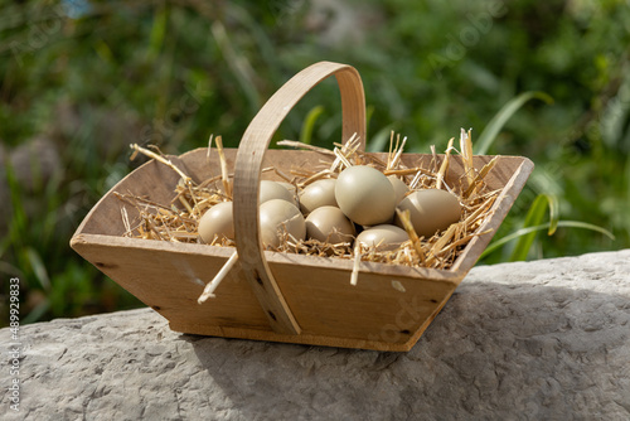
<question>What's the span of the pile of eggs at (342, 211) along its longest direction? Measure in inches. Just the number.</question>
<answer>6.6</answer>
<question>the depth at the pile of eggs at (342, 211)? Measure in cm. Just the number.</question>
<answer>70.2</answer>
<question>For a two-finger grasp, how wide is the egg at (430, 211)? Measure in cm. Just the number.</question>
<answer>3.0</answer>
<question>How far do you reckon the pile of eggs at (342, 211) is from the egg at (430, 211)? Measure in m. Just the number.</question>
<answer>0.058</answer>
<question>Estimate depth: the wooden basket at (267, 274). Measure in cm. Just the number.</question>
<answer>63.2</answer>
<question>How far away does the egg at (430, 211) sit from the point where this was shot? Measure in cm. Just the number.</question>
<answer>69.1</answer>
